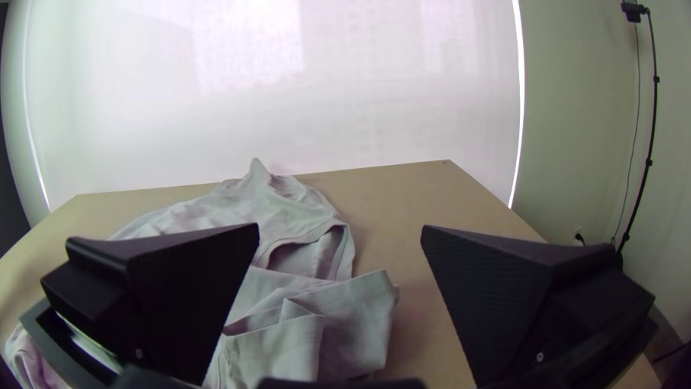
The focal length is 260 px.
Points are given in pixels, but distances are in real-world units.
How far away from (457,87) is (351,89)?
26.0cm

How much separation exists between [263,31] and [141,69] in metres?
0.347

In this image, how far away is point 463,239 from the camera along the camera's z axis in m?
0.078

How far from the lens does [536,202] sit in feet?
2.062

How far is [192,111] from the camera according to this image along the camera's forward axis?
1.691 ft

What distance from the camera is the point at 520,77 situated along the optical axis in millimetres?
546

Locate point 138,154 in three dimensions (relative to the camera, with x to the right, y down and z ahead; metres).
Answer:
(-0.565, -0.090, 0.537)

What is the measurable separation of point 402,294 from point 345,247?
0.101 metres

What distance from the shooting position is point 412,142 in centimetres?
59.2

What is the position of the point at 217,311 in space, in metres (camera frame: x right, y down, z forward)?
(-0.041, 0.040, 0.072)

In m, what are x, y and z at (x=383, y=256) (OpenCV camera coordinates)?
(0.045, 0.074, 0.301)

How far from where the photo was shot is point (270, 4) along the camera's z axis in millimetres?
434

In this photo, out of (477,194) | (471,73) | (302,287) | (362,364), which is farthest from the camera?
(471,73)

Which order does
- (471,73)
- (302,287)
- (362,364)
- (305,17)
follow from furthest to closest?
(471,73) > (305,17) > (302,287) > (362,364)

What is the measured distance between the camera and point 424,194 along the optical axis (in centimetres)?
42.9

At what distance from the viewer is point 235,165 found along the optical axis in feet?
1.892

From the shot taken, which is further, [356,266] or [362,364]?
[356,266]

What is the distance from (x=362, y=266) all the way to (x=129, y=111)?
69.1 centimetres

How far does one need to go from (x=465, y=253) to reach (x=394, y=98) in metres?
0.529

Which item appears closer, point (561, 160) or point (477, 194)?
point (477, 194)

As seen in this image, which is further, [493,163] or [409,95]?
[493,163]

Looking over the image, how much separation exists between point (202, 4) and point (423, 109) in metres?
0.586

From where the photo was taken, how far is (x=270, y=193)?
1.522 feet
